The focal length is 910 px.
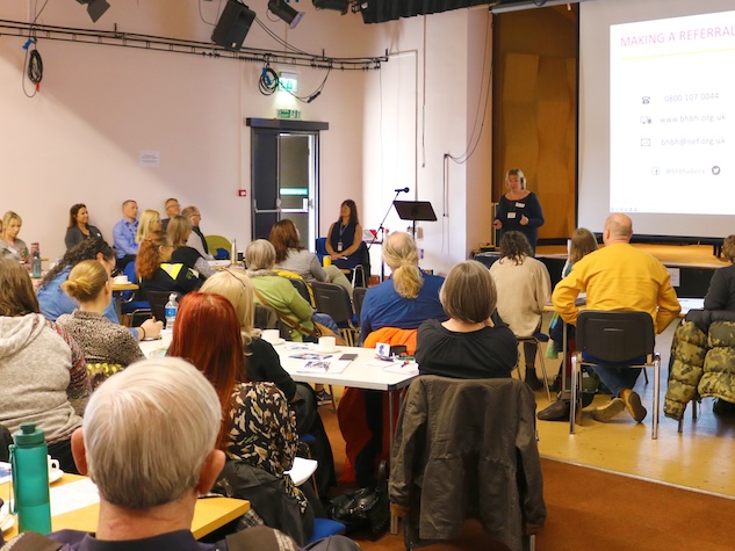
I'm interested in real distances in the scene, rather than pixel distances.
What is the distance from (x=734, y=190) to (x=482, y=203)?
166 inches

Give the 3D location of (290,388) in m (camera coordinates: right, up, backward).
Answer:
(-0.31, -0.46, -3.80)

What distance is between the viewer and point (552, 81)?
44.5 ft

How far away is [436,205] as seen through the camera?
41.3ft

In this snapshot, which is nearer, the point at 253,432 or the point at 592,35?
the point at 253,432

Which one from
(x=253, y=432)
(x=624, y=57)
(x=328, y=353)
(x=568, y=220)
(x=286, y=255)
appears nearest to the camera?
(x=253, y=432)

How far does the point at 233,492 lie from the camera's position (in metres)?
2.66

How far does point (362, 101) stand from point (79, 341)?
10.3 metres

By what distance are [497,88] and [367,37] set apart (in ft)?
7.20

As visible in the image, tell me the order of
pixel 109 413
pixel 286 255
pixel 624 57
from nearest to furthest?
pixel 109 413 < pixel 286 255 < pixel 624 57

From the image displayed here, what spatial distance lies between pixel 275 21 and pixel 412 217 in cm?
346

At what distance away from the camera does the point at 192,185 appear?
11754mm

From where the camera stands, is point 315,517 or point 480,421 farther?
point 480,421

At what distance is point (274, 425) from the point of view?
9.28 ft

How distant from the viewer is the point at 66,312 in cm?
535

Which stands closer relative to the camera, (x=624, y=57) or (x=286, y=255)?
(x=286, y=255)

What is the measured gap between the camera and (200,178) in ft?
38.8

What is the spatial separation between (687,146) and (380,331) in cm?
543

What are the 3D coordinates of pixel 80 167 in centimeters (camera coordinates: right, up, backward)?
(-333, 126, -1070)

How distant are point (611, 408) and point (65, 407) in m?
3.91

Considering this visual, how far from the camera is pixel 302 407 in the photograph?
14.1ft

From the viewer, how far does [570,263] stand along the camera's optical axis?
708cm

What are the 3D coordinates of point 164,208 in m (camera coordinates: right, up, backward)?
(-2.54, 0.85, -11.52)
